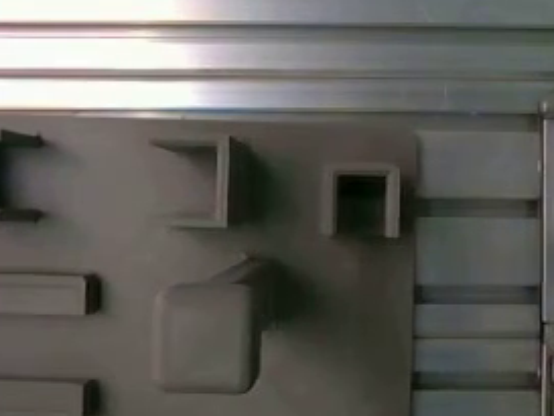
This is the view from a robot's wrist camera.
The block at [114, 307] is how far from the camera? Approximately 37.3cm.
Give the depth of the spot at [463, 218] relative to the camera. Approximately 36.4cm.
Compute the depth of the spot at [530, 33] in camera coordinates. Approximately 36.0cm.
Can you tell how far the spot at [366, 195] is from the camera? Approximately 35.1cm.
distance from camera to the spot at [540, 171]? Approximately 35.9cm.
